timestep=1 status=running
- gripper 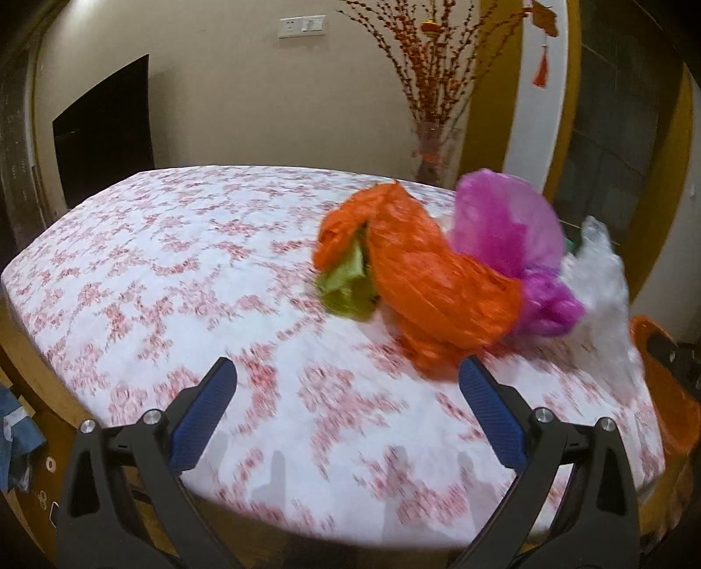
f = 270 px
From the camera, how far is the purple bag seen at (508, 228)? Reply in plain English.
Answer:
It's roughly 18.5 centimeters from the lens.
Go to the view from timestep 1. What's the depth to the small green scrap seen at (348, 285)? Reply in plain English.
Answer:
Estimated at 21.4 centimeters.
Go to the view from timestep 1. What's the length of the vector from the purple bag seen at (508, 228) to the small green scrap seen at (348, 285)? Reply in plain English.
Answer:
My estimate is 13.9 centimeters.
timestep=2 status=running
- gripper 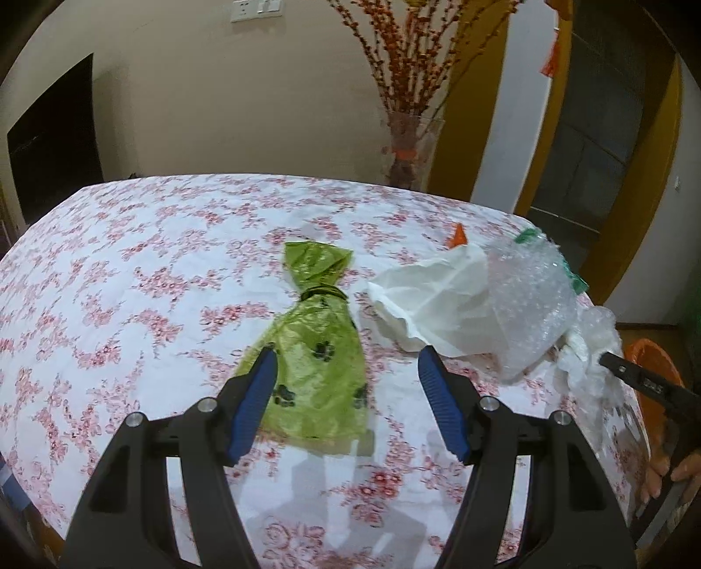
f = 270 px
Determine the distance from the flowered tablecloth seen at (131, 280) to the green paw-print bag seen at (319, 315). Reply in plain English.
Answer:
~21.6 centimeters
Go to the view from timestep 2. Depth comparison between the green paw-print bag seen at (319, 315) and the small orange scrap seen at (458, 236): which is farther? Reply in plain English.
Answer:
The small orange scrap is further away.
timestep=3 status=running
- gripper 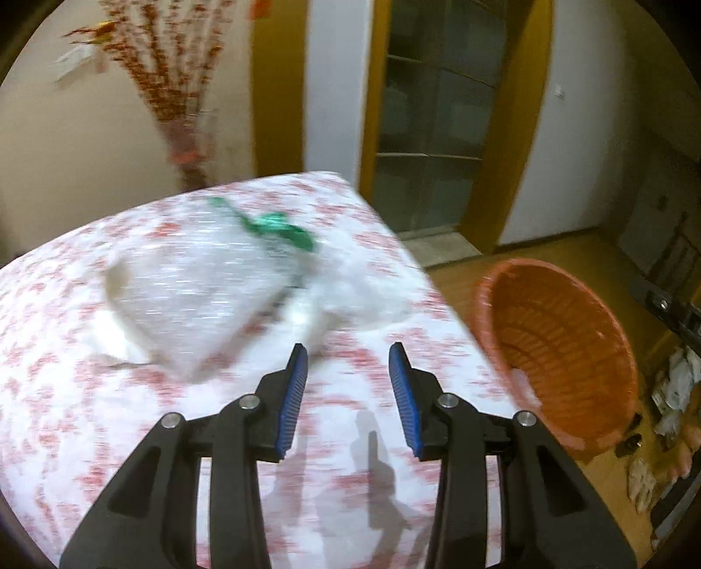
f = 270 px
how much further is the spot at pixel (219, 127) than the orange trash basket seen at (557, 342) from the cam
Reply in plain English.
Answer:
It's 28.0 centimeters deeper.
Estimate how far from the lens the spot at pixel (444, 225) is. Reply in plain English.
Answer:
Approximately 172.0 centimeters.
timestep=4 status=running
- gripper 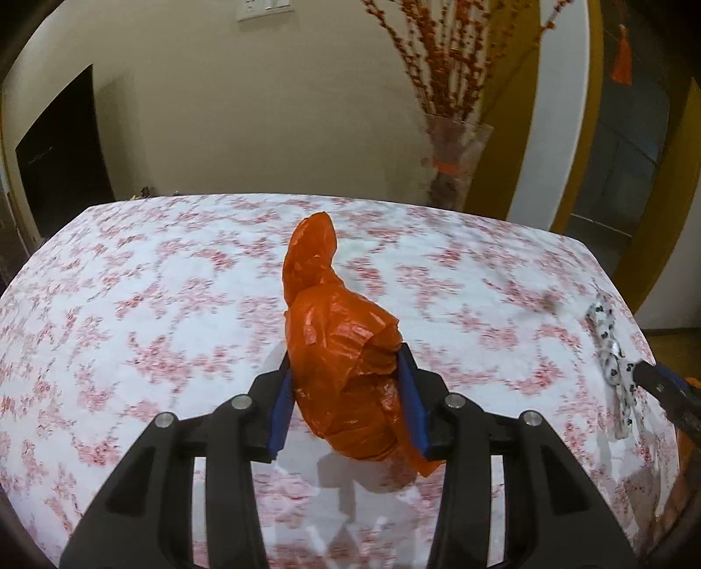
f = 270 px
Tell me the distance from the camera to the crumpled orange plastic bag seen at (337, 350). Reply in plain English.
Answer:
Its depth is about 9.2 centimeters.
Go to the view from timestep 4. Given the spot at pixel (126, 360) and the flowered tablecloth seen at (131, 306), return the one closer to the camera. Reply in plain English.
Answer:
Looks like the spot at pixel (126, 360).
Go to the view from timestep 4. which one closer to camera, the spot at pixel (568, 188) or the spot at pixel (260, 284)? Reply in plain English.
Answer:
I'd say the spot at pixel (260, 284).
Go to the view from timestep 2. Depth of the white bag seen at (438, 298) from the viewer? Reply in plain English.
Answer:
19.9 centimeters, roughly.
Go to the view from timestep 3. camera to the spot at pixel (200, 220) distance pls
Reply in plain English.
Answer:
It's 18.1 centimeters away.
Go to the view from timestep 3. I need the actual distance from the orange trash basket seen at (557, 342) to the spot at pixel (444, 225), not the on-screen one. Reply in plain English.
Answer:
Just about 149.0 centimeters.
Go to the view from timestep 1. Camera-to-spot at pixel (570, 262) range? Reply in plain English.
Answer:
Depth: 34.5 centimeters.
